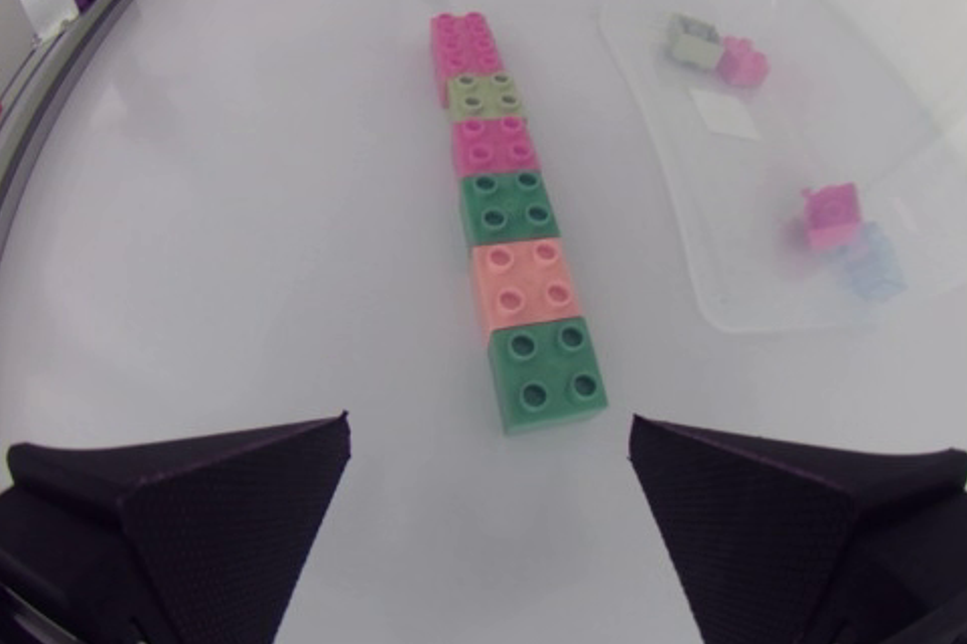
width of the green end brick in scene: 3 cm
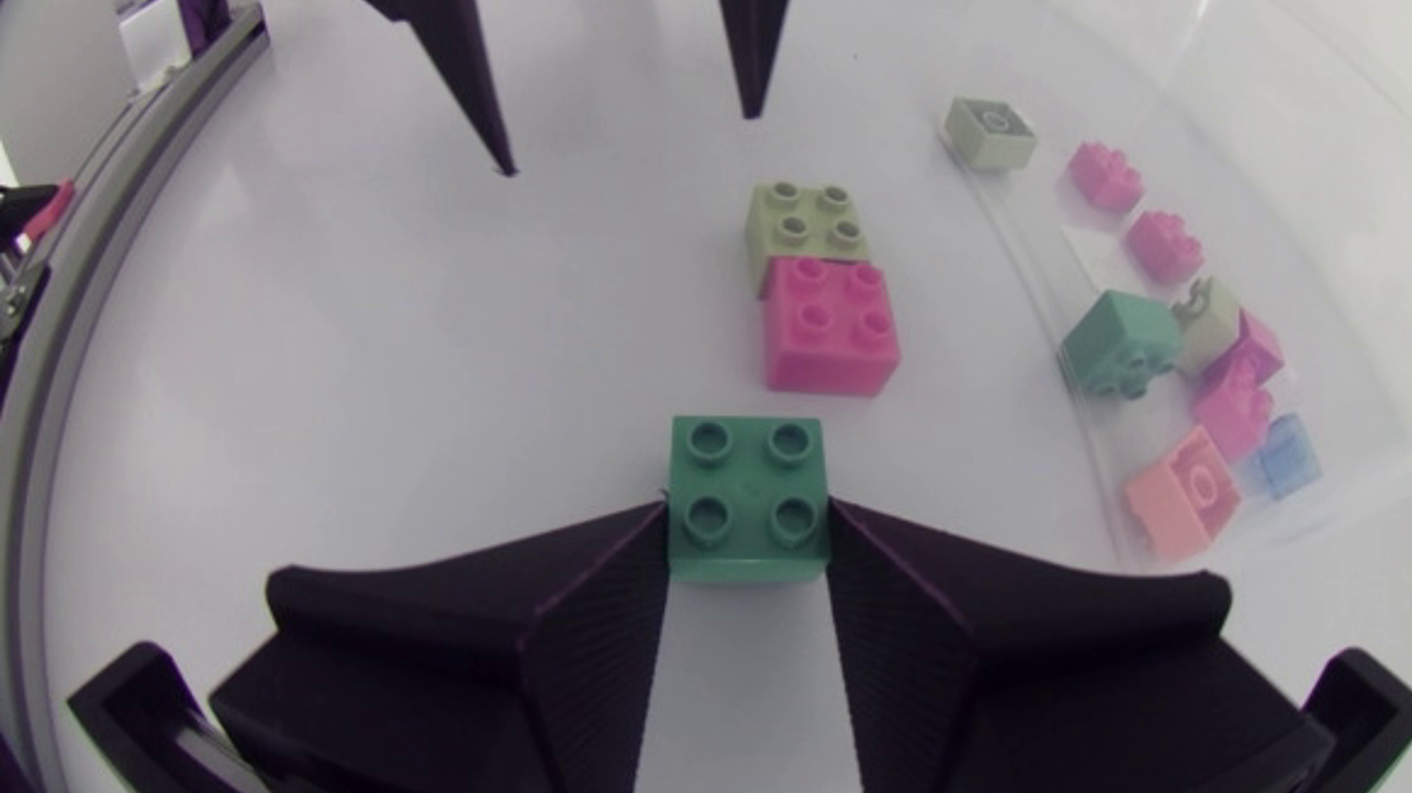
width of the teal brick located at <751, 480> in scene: 3 cm
